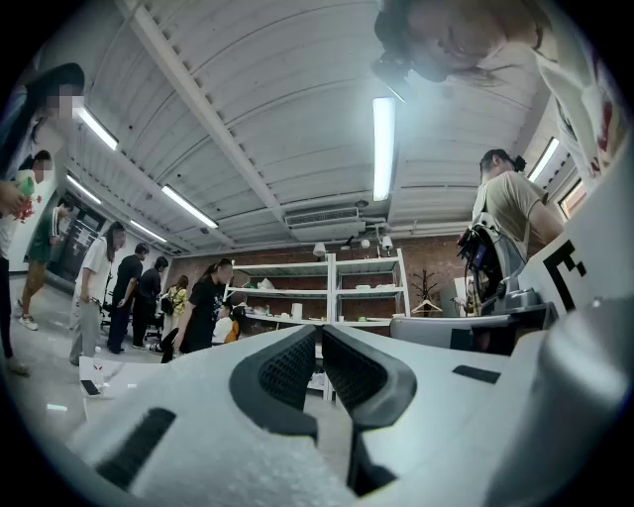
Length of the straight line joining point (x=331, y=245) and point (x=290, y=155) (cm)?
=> 198.6 centimetres.
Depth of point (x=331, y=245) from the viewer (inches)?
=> 129.9 inches.
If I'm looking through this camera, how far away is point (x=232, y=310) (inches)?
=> 85.2 inches.
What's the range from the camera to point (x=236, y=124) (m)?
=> 1.370 metres.
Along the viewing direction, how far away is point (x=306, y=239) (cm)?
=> 326.9 centimetres.
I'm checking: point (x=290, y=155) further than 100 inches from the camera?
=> No.
